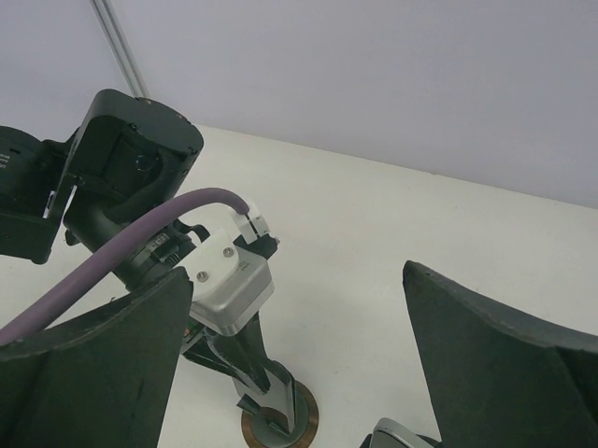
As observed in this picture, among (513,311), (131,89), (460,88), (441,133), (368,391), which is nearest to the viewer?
(513,311)

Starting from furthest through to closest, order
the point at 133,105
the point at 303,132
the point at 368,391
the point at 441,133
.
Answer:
1. the point at 303,132
2. the point at 441,133
3. the point at 368,391
4. the point at 133,105

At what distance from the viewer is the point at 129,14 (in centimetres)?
79.4

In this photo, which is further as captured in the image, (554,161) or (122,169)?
(554,161)

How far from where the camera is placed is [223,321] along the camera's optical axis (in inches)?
7.37

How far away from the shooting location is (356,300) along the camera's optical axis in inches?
21.31

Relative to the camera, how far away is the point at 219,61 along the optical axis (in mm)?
769

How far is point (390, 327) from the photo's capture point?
1.660 ft

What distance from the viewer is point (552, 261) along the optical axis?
21.71 inches

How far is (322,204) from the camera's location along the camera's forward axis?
686mm

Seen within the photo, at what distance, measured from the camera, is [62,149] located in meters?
0.257

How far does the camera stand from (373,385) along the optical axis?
1.495ft

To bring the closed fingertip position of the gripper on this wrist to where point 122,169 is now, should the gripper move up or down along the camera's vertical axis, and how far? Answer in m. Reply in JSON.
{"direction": "up", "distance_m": 0.055}

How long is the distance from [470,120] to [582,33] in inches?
6.99

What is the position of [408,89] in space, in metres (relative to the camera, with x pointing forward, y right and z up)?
(0.622, 0.186, 0.240)

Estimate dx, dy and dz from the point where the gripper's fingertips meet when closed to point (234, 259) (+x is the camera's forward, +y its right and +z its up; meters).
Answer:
(0.046, -0.033, 0.001)

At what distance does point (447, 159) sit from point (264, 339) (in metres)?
0.465

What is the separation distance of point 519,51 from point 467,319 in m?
0.569

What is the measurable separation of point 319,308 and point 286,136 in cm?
44.2

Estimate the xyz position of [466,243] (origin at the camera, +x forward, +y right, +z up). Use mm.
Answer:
(591, 271, -23)

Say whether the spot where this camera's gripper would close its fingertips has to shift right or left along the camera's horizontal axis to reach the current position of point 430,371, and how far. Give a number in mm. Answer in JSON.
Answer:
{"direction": "right", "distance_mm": 44}

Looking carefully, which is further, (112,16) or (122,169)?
(112,16)

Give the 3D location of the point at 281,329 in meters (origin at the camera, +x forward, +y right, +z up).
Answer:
(0.521, -0.026, -0.143)

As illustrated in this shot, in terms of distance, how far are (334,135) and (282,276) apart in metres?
0.341

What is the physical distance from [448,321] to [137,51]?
979mm

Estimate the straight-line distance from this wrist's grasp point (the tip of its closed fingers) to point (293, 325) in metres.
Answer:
0.393

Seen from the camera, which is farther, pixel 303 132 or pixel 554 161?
pixel 303 132
